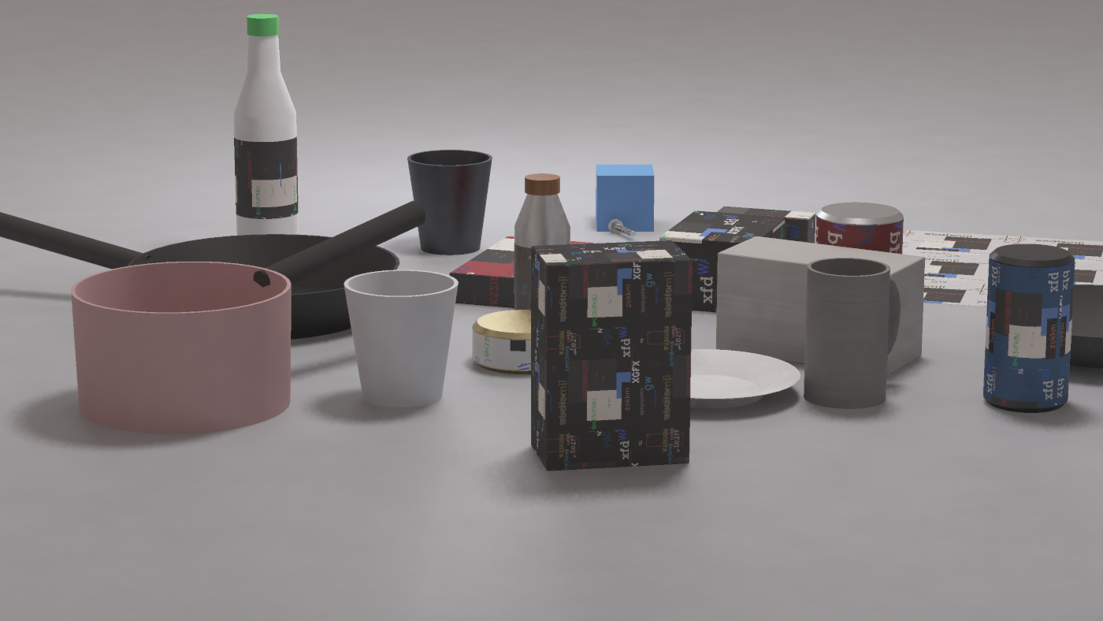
- Tell me the distance between the mug located at (848, 332) and the pot located at (200, 348). [m] Digits only.
= 0.50
- What depth would a depth sensor at the camera report for the pot located at (200, 348) in m? Digits only.
= 2.05
- How far does the bottle located at (265, 139) lie from the point of view of this shot in m? Digits only.
= 2.60
- Now find how far the can located at (1028, 328) is from the bottle located at (265, 139). [m] Digits only.
= 0.83
- Is the mug located at (848, 332) more in the foreground than the spot at pixel (194, 74)? (yes/no)
= Yes.
- camera to the can located at (1028, 328) distance pls
[m] Digits only.
= 2.11
- Estimate the camera's range to the spot at pixel (592, 458). [m] Digits only.
= 1.98
